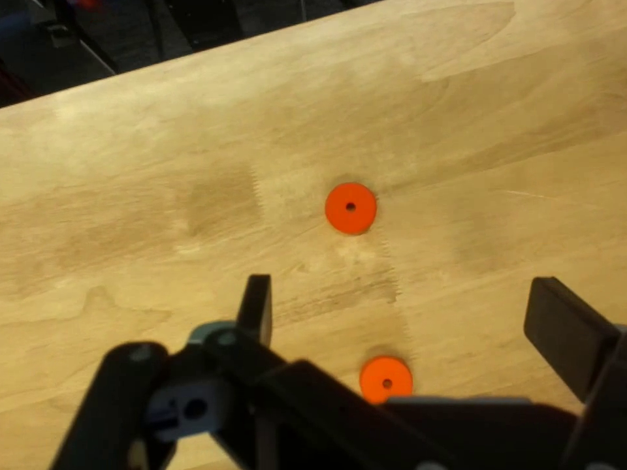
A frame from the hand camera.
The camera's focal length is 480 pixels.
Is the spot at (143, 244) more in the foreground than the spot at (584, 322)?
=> No
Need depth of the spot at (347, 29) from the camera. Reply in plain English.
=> Roughly 36.5 centimetres.
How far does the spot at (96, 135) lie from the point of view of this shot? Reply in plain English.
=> Depth: 36.6 centimetres.
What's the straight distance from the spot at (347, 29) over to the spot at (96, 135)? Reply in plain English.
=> approx 20.8 centimetres
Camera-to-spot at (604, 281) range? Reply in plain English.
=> It's roughly 34.9 centimetres from the lens.
